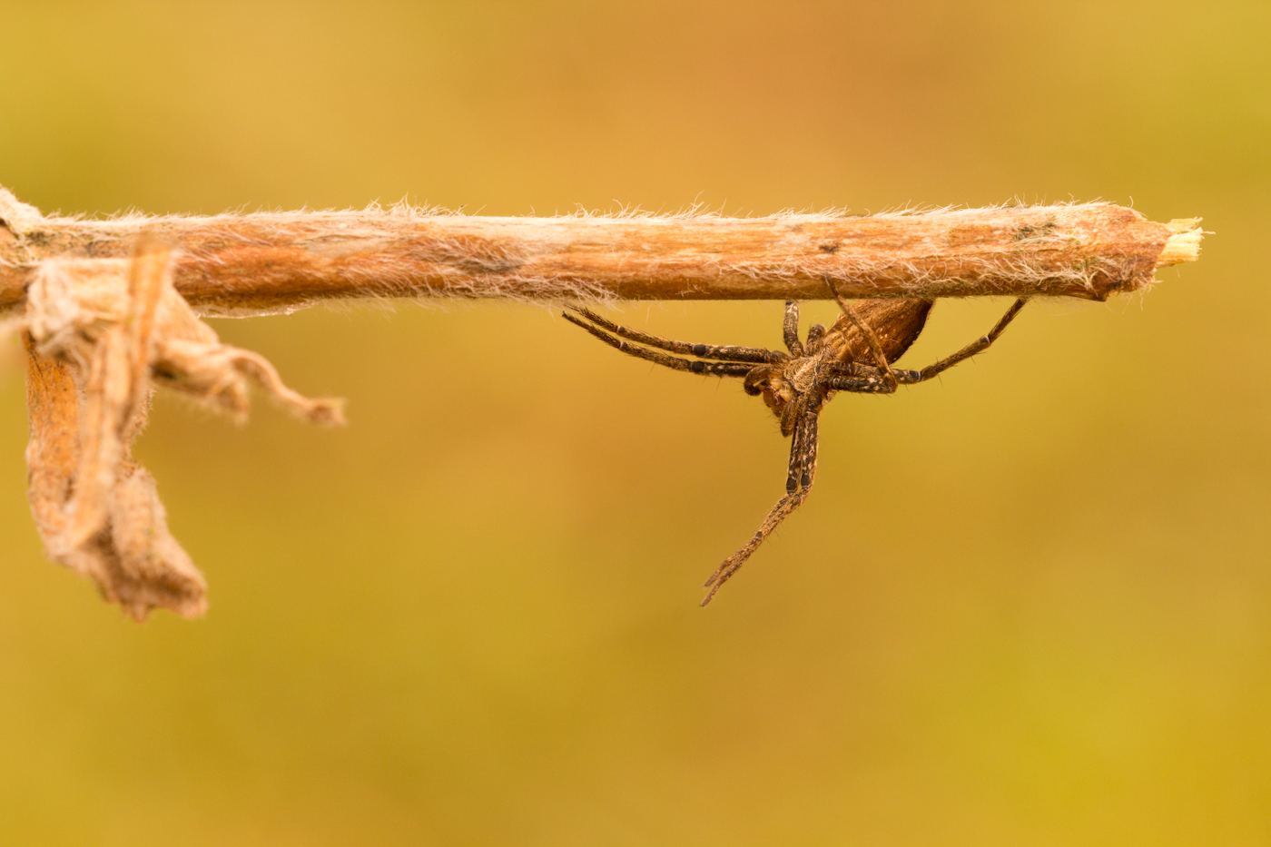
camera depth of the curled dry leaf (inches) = 1.4
